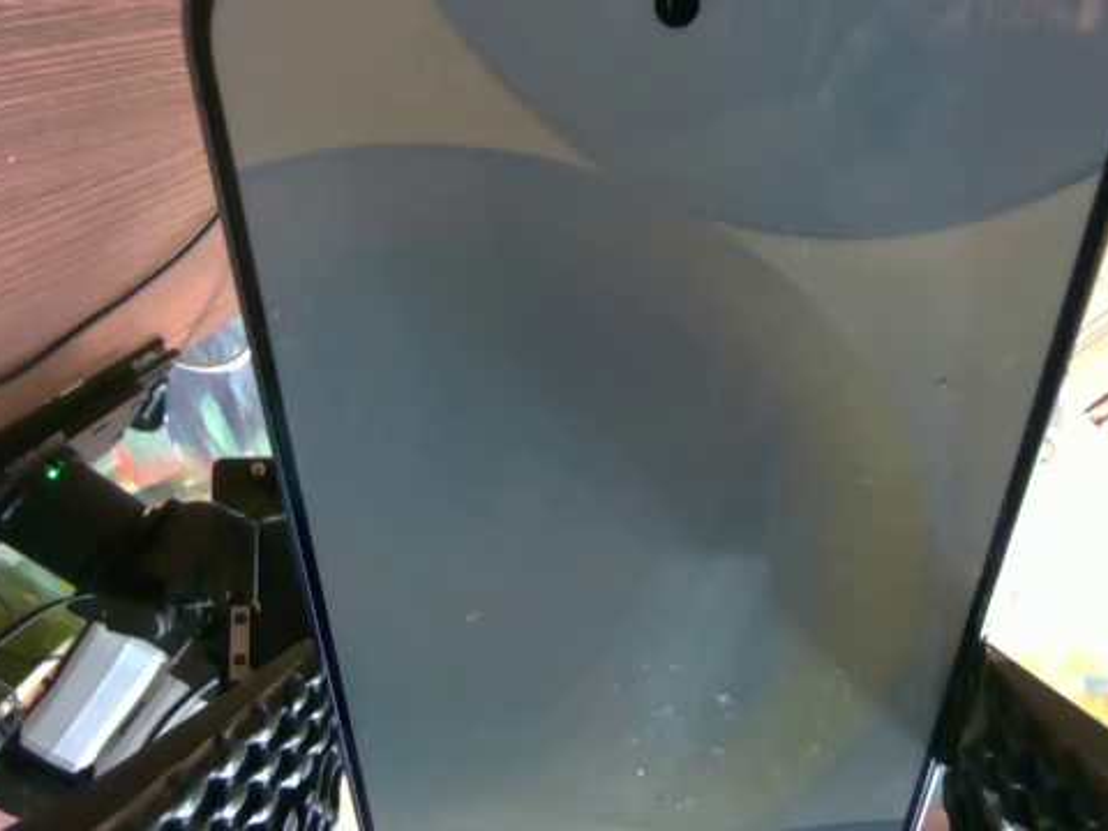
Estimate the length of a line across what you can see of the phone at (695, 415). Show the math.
Actual size: about 7.3 cm
Edges: (268, 415), (1046, 415)
Apparent size = 1046 - 268 = 778 px
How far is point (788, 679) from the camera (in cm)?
8.4
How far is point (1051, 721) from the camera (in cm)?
7.0
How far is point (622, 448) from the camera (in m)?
0.07
